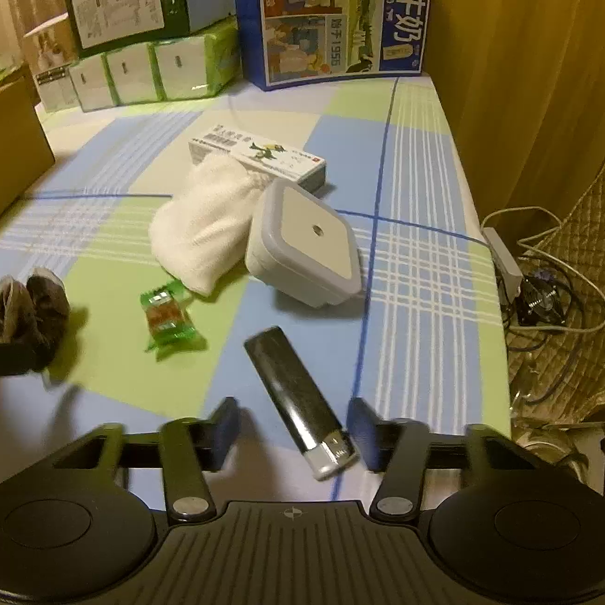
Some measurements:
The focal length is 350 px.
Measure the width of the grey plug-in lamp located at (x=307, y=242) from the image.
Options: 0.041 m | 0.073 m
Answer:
0.073 m
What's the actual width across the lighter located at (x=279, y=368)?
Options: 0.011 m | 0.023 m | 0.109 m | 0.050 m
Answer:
0.023 m
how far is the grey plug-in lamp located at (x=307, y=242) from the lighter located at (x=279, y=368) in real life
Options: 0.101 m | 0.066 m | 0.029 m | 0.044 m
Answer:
0.066 m
